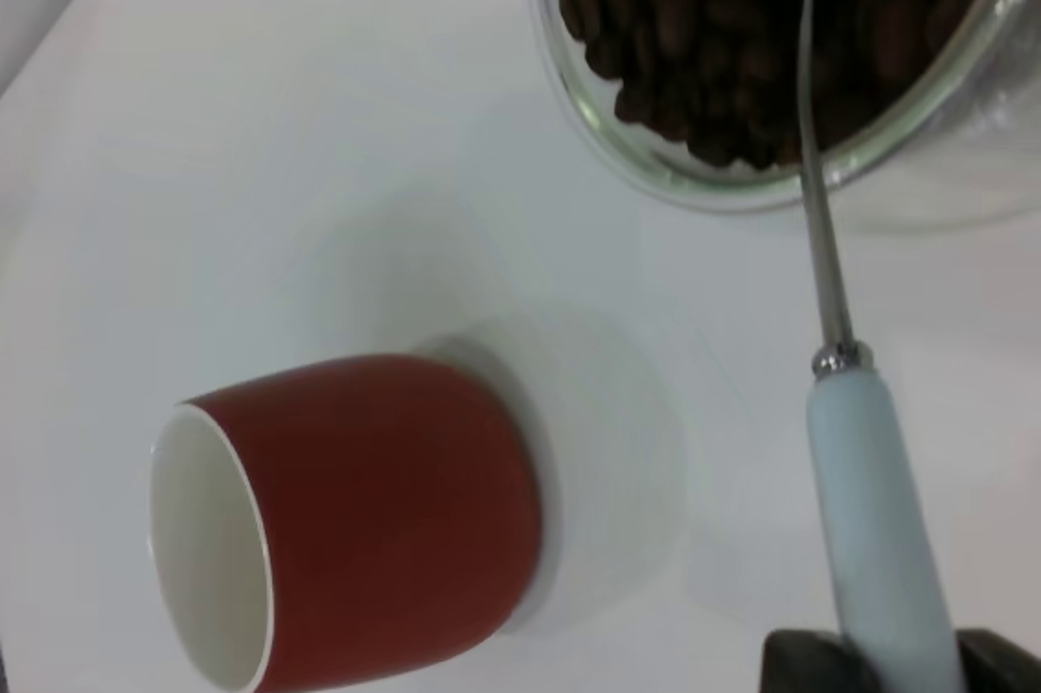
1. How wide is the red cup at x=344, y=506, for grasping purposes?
I'd put it at 11.2 cm.
